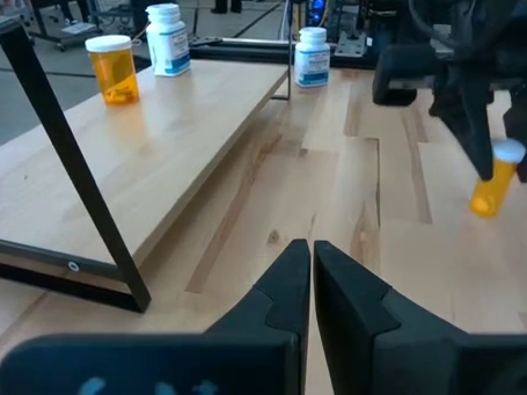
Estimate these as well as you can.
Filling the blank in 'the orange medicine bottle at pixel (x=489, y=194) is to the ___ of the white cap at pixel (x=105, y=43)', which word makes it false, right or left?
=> left
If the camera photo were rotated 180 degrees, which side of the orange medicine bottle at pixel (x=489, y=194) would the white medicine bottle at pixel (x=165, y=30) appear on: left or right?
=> right
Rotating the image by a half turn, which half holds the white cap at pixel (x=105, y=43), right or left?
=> right
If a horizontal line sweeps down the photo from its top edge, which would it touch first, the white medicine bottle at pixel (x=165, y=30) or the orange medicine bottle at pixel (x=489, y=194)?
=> the white medicine bottle
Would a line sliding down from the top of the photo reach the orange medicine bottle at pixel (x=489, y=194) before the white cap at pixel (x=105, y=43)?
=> no
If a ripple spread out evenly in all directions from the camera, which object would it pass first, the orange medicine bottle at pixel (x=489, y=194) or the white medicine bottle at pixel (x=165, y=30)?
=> the orange medicine bottle
